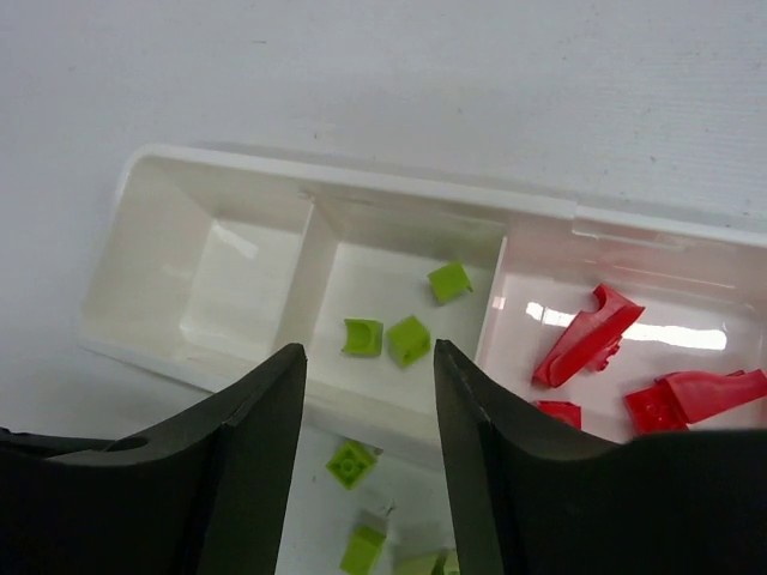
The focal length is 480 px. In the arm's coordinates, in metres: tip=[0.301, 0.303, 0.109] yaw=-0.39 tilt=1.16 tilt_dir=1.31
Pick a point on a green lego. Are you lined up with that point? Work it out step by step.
Green lego: at (409, 336)
Spot straight below the gripper: (421, 373)
Error right in the image ≈ -0.004 m
Error up in the image ≈ 0.017 m
Image right, in the arm's axes = (cos(yaw), sin(yaw)) = (cos(-0.39), sin(-0.39)) = (0.925, -0.380)
Image up, in the arm's axes = (-sin(yaw), cos(yaw)) = (0.380, 0.925)
Move = error right · image right + error up · image up = -0.004 · (0.925, -0.380) + 0.017 · (0.380, 0.925) = (0.003, 0.017) m
Goal = tip + move = (0.301, 0.303) + (0.003, 0.017) = (0.304, 0.320) m
Distance to move = √(0.003² + 0.017²) = 0.017 m
Lined up (within 0.02 m)? 0.017 < 0.02, so yes
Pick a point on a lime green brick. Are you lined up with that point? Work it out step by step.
Lime green brick: at (352, 461)
Spot straight below the gripper: (421, 373)
Error right in the image ≈ -0.032 m
Error up in the image ≈ -0.039 m
Image right, in the arm's axes = (cos(yaw), sin(yaw)) = (cos(-0.39), sin(-0.39)) = (0.925, -0.380)
Image up, in the arm's axes = (-sin(yaw), cos(yaw)) = (0.380, 0.925)
Move = error right · image right + error up · image up = -0.032 · (0.925, -0.380) + (-0.039) · (0.380, 0.925) = (-0.044, -0.024) m
Goal = tip + move = (0.301, 0.303) + (-0.044, -0.024) = (0.257, 0.279) m
Distance to move = √((-0.044)² + (-0.024)²) = 0.050 m
Lined up (within 0.02 m)? 0.050 ≥ 0.02, so no
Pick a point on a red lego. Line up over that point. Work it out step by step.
Red lego: at (590, 340)
Spot straight below the gripper: (421, 373)
Error right in the image ≈ 0.071 m
Error up in the image ≈ 0.008 m
Image right, in the arm's axes = (cos(yaw), sin(yaw)) = (cos(-0.39), sin(-0.39)) = (0.925, -0.380)
Image up, in the arm's axes = (-sin(yaw), cos(yaw)) = (0.380, 0.925)
Move = error right · image right + error up · image up = 0.071 · (0.925, -0.380) + 0.008 · (0.380, 0.925) = (0.069, -0.020) m
Goal = tip + move = (0.301, 0.303) + (0.069, -0.020) = (0.370, 0.283) m
Distance to move = √(0.069² + (-0.020)²) = 0.072 m
Lined up before moving (within 0.02 m)? 0.072 ≥ 0.02, so no
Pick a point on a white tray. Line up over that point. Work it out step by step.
White tray: at (237, 256)
Spot straight below the gripper: (421, 373)
Error right in the image ≈ -0.101 m
Error up in the image ≈ 0.067 m
Image right, in the arm's axes = (cos(yaw), sin(yaw)) = (cos(-0.39), sin(-0.39)) = (0.925, -0.380)
Image up, in the arm's axes = (-sin(yaw), cos(yaw)) = (0.380, 0.925)
Move = error right · image right + error up · image up = -0.101 · (0.925, -0.380) + 0.067 · (0.380, 0.925) = (-0.068, 0.100) m
Goal = tip + move = (0.301, 0.303) + (-0.068, 0.100) = (0.233, 0.403) m
Distance to move = √((-0.068)² + 0.100²) = 0.121 m
Lined up before moving (within 0.02 m)? 0.121 ≥ 0.02, so no
